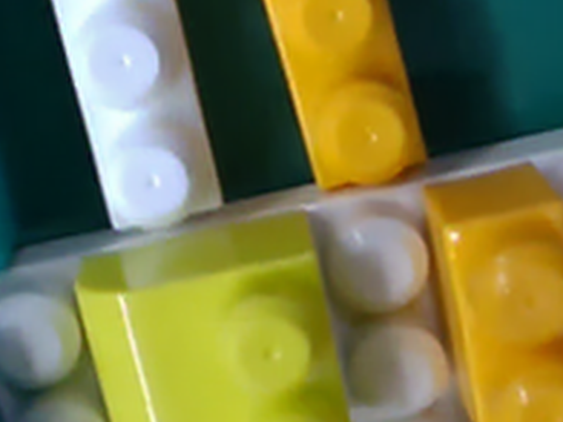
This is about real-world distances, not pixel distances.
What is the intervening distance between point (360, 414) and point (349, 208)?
5.9cm

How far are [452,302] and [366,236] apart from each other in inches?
1.13

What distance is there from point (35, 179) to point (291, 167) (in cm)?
7.4

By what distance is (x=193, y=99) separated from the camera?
13.68 inches

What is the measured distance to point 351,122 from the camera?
337 mm

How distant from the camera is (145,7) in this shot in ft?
1.09

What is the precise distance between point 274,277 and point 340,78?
0.06 metres

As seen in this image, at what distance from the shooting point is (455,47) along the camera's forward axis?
0.37 metres

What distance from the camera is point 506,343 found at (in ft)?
1.05

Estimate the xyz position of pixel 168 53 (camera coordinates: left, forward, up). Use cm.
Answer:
(2.9, 33.0, 4.0)

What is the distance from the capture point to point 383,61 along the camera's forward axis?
0.34m

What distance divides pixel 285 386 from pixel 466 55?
0.393ft

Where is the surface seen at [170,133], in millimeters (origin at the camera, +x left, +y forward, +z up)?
(29, 338, 20)

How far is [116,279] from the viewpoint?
1.083 ft

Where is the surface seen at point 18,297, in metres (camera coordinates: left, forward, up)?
(0.070, 0.342, -0.023)

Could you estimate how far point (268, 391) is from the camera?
308mm

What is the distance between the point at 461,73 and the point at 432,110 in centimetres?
1.3

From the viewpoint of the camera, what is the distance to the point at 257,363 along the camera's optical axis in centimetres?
30.6
